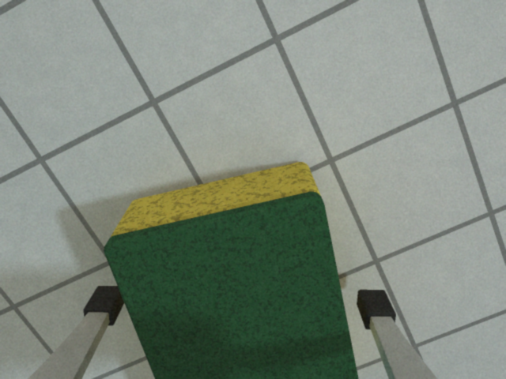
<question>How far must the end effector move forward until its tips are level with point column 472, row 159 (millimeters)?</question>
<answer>15</answer>
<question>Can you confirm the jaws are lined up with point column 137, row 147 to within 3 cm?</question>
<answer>no</answer>
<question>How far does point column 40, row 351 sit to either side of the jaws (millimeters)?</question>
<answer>left 87</answer>
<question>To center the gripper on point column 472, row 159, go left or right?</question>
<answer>right</answer>
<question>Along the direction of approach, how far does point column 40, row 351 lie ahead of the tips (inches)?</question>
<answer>0.5</answer>
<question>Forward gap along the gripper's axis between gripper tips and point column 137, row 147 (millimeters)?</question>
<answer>12</answer>
